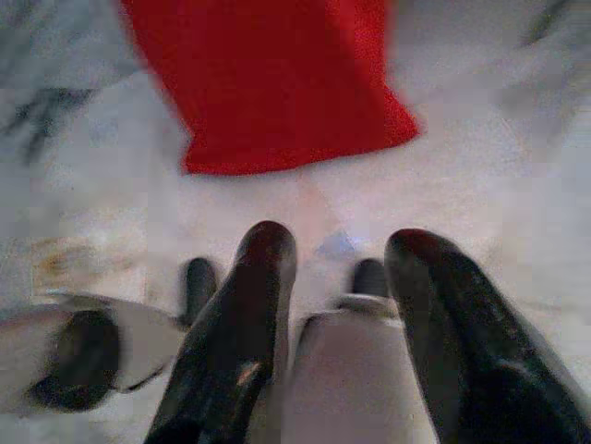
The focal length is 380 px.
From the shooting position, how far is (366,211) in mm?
612

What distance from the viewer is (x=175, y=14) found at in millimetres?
411

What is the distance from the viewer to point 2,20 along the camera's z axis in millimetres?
850

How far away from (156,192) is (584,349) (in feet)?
2.430

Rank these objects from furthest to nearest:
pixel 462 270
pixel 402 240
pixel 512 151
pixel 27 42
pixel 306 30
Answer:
pixel 27 42 → pixel 512 151 → pixel 306 30 → pixel 402 240 → pixel 462 270

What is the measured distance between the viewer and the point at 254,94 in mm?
486

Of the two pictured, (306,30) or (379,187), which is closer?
(306,30)

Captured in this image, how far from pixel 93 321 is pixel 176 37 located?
0.327 metres

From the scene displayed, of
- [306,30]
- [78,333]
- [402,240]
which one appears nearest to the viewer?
[402,240]

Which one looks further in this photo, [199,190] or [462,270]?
[199,190]

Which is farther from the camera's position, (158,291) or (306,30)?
(158,291)

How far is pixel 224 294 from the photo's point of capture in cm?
6.7

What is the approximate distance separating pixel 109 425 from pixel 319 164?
0.612 metres

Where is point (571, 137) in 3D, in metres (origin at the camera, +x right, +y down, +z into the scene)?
(0.429, -0.121, 0.574)

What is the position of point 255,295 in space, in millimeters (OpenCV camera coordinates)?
(-7, 14, 65)

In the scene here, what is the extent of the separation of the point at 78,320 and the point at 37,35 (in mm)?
846

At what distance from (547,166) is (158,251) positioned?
2.175ft

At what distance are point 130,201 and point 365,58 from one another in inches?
19.22

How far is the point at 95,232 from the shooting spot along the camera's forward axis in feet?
2.284

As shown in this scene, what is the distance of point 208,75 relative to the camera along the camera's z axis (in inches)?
18.55

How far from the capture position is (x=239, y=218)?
645 millimetres

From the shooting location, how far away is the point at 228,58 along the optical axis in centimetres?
44.4

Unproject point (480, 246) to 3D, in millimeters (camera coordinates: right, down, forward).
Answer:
(294, 49, 587)
